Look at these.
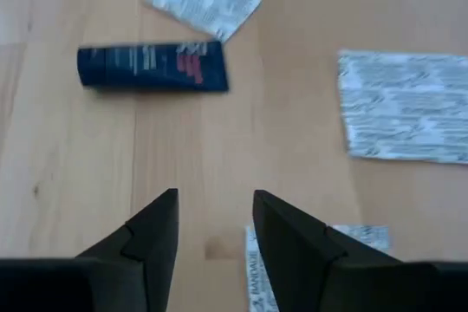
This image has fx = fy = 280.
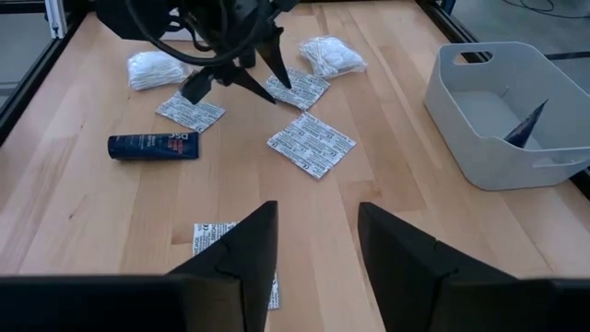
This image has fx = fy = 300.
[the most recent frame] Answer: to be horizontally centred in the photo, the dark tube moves right.
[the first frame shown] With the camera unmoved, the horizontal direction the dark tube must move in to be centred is right.
